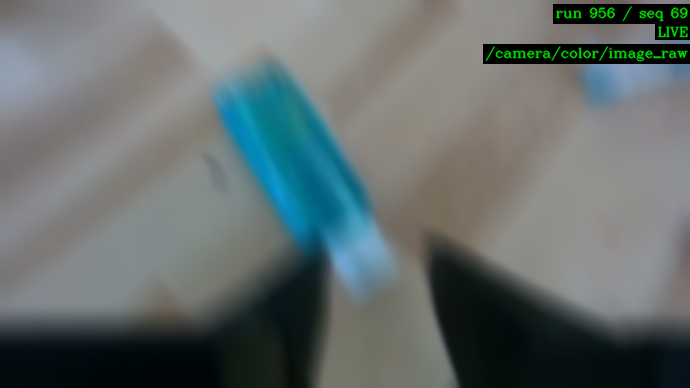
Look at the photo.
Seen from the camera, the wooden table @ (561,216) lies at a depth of 17.5 centimetres.
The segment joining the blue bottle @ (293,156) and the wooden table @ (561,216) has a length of 13.8 centimetres.
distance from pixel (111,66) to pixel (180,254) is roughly 8.4 centimetres
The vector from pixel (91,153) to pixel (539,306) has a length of 15.3 centimetres.
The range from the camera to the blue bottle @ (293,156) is 12.9 centimetres.
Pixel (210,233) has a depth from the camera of 13.4 centimetres.
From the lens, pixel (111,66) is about 14.2 centimetres away.
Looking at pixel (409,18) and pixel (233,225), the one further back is pixel (409,18).
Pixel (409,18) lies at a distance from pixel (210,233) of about 14.8 centimetres.
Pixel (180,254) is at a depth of 13.0 centimetres.
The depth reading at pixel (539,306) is 6.4 centimetres.
